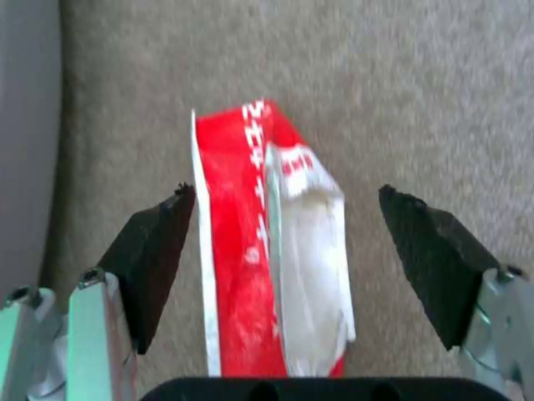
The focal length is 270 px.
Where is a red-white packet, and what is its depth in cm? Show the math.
Pixel: (243, 165)
Edge pixels: (200, 245), (344, 234)
Size in pixels = √((344 − 200)² + (245 − 234)²) = 144 px
Real size ≈ 9.0 cm
Distance from the camera = focal length × real size / size in pixels = 270 × 9.0 / 144 = 16.9 cm
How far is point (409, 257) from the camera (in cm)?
10.9
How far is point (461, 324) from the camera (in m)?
0.085
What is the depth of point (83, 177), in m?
0.202
